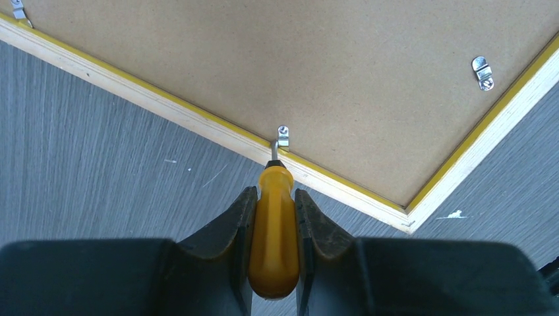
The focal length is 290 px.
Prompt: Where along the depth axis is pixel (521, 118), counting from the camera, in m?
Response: That's 0.20 meters.

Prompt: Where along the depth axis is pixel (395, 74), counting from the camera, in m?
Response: That's 0.19 meters.

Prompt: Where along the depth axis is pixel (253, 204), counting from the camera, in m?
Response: That's 0.12 meters.

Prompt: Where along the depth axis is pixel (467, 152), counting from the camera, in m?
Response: That's 0.19 meters.

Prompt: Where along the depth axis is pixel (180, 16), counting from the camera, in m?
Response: That's 0.18 meters.

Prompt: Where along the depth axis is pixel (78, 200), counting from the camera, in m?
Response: That's 0.28 meters.

